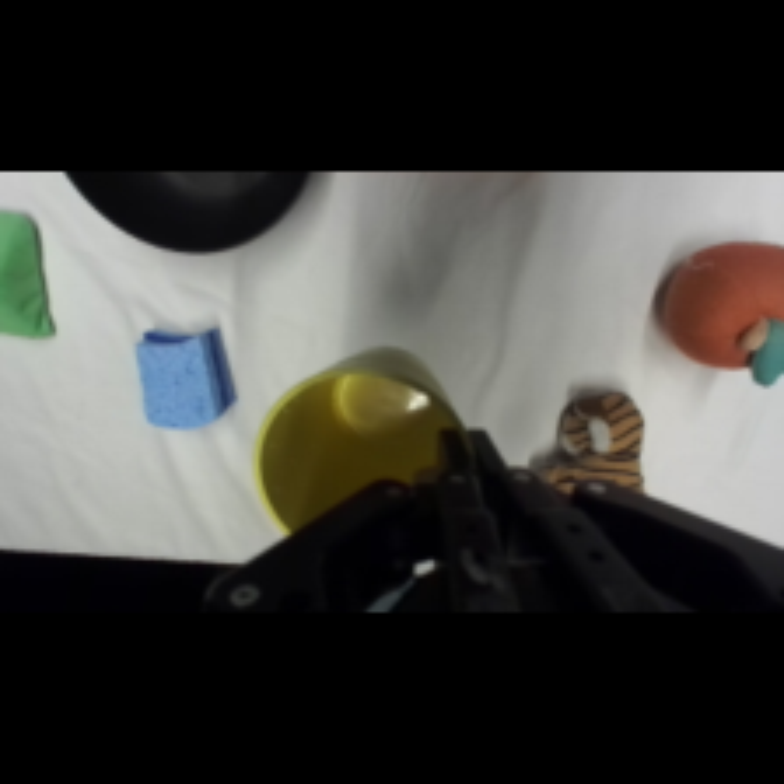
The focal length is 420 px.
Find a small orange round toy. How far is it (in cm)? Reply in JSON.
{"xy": [722, 306], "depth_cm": 28.8}
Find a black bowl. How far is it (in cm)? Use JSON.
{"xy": [173, 211], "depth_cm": 31.0}
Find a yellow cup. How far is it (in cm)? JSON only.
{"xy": [379, 414], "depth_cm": 21.4}
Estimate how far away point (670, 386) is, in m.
0.378
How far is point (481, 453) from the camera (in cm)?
13.6
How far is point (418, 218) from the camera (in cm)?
33.2
